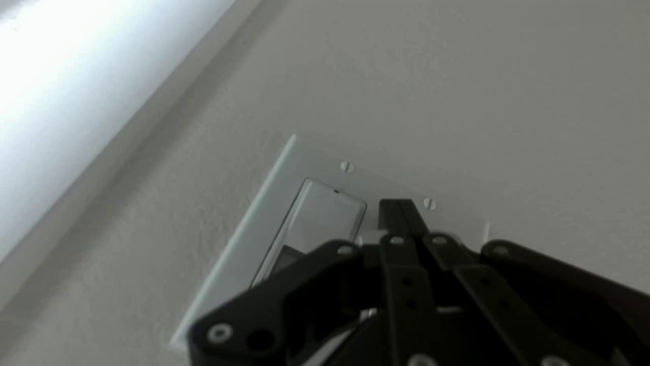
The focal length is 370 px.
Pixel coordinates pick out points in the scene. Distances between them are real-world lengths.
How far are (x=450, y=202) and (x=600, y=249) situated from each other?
0.282 ft

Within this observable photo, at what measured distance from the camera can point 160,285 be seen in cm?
15.7

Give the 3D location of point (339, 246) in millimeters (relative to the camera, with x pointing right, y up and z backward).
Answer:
(4, -20, -120)

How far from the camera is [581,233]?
204 millimetres

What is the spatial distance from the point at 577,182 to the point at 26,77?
0.283 m

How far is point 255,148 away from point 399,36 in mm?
129

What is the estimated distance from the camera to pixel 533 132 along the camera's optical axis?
0.751 ft

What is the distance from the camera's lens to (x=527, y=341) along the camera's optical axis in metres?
0.074

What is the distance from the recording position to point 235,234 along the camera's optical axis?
0.170m

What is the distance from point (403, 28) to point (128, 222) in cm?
20.6

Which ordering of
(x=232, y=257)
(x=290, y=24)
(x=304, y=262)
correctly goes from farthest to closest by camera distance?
(x=290, y=24) → (x=232, y=257) → (x=304, y=262)

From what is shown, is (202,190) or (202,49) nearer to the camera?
(202,190)

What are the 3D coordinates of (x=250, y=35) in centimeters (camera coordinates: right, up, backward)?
(-4.7, 9.1, -22.8)

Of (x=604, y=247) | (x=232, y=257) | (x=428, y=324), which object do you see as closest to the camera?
(x=428, y=324)

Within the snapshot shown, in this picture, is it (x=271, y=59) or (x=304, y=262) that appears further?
(x=271, y=59)

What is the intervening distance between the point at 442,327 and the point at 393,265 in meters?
0.028

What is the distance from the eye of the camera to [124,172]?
176mm

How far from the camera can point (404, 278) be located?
98mm

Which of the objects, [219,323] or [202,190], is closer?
[219,323]

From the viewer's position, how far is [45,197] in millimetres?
153

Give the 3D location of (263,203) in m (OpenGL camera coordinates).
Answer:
(-0.031, -0.009, -0.178)

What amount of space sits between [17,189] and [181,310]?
7.9cm

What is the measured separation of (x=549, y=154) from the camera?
0.734 ft
